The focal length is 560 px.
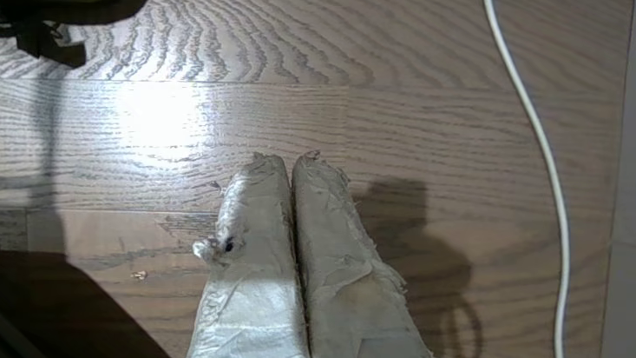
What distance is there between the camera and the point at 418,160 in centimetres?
58.7

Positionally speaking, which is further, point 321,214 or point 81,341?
point 81,341

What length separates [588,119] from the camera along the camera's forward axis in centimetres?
60.2

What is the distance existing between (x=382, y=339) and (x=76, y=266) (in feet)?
1.741

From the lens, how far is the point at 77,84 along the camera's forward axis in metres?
0.541

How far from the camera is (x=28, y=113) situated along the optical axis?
0.536 m

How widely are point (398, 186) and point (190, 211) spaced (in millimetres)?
214

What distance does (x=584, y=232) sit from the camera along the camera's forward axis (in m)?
0.611

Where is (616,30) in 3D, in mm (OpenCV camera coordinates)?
(288, -144, 600)

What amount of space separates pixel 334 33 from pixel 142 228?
274mm

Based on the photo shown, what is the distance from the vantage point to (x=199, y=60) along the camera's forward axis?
0.554m

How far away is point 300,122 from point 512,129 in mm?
212

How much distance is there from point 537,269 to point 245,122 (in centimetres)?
33.8

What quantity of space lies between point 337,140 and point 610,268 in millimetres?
314

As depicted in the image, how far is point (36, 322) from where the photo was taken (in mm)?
547

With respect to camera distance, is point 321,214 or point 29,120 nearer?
point 321,214

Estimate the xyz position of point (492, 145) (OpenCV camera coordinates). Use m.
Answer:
(0.172, -0.032, 0.594)

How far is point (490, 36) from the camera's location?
586mm

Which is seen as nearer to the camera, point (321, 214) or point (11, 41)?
point (321, 214)

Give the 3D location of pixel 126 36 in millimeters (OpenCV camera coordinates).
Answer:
(-191, -141, 544)

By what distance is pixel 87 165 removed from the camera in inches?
21.50
